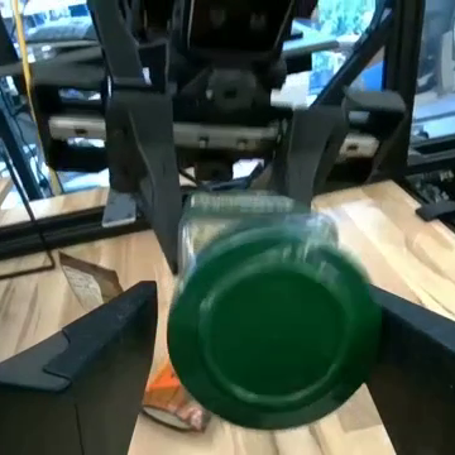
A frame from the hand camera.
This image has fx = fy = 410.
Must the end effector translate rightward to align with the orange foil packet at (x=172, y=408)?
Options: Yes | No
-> No
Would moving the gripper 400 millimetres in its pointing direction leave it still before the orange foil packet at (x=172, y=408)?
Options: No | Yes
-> No
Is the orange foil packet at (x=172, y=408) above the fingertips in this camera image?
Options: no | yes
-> no
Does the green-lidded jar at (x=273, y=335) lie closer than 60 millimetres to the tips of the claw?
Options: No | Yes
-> Yes
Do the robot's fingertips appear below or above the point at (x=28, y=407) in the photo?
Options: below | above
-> above
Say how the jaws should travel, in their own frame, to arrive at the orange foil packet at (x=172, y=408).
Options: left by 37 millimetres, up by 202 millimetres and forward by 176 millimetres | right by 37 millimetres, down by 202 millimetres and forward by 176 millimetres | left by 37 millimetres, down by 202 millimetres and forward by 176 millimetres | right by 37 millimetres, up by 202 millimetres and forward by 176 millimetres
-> left by 37 millimetres, down by 202 millimetres and forward by 176 millimetres
